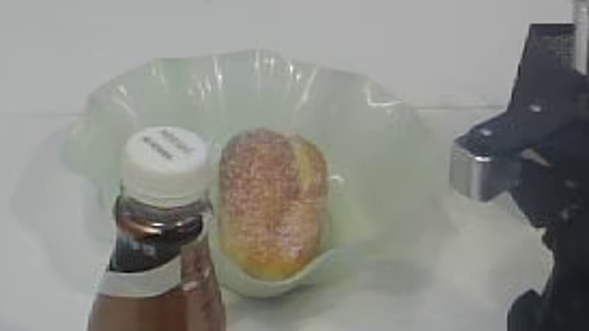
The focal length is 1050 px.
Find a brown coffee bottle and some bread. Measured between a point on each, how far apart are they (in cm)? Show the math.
Brown coffee bottle: pixel (157, 321), depth ~ 41.8 cm
Bread: pixel (271, 175), depth ~ 56.9 cm
Difference across the image ~ 6.7 cm
Depth difference = 56.9 - 41.8 = 15.1 cm
Straight-line distance = sqrt(difference across the image**2 + depth difference**2) = sqrt(6.7**2 + 15.1**2) = 16.5 cm
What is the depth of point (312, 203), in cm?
57.5
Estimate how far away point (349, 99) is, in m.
0.683
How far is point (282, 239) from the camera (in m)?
0.559
